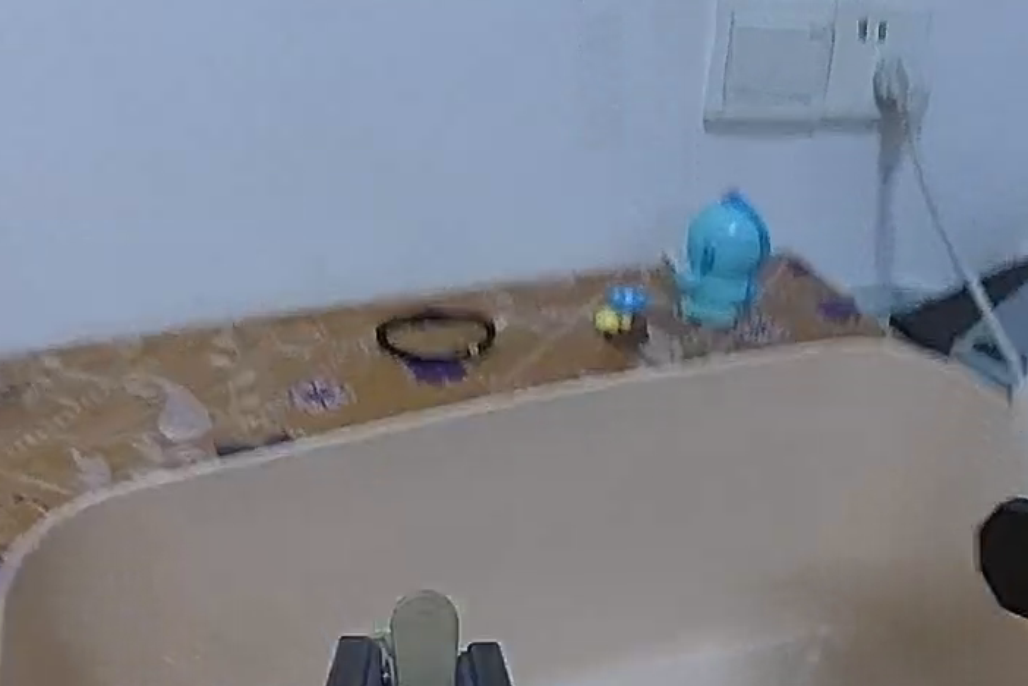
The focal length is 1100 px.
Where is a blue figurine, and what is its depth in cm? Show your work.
Position in the image: (725, 255)
Edge pixels: (689, 320), (752, 207)
Size in the image = √((752 - 689)² + (320 - 207)²) = 129 px
Physical size ≈ 7.2 cm
Depth = focal length · physical size / size in the image = 1100 · 7.2 / 129 = 61.4 cm
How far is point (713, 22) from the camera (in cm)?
58.6
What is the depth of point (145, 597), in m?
0.281
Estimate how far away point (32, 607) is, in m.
0.246
